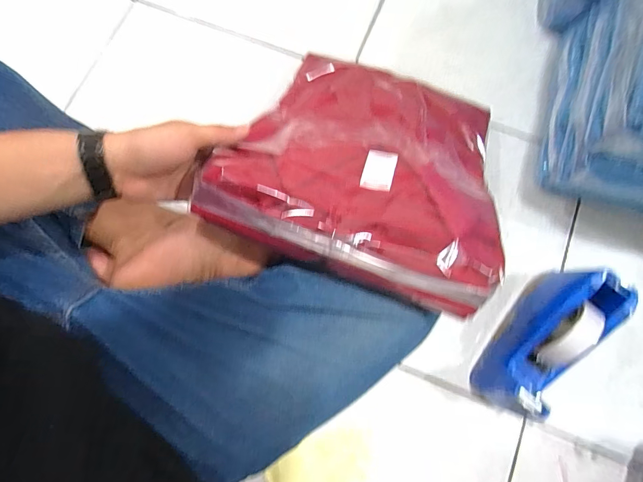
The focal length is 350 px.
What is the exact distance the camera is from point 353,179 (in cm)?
34.8

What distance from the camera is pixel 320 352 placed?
1.098ft

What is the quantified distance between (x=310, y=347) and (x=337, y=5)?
0.79m

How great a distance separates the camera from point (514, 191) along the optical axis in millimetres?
527

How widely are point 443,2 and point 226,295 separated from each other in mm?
602

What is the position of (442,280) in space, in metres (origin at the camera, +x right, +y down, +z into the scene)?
(0.104, 0.034, 0.302)

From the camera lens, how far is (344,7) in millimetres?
789

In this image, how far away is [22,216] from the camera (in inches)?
12.00

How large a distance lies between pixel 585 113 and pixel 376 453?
511 mm

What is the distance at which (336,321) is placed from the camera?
13.35 inches

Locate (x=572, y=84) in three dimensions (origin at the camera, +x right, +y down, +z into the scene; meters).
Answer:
(0.354, -0.221, 0.494)

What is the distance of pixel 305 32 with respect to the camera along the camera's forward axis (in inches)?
36.83

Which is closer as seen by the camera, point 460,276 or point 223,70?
point 460,276

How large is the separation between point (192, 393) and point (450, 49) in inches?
24.55

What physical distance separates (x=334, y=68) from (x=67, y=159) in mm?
374

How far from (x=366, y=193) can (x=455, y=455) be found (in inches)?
14.58

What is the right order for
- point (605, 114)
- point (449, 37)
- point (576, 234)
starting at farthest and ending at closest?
1. point (449, 37)
2. point (576, 234)
3. point (605, 114)

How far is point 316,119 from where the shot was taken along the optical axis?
1.361ft

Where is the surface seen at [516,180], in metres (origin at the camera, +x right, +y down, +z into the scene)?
(0.296, -0.092, 0.531)

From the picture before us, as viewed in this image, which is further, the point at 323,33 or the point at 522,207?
the point at 323,33

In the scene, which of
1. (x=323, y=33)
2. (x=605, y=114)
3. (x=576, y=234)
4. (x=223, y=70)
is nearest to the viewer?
(x=605, y=114)

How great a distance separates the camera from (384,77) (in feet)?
1.68

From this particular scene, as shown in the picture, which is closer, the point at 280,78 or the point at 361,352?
the point at 361,352
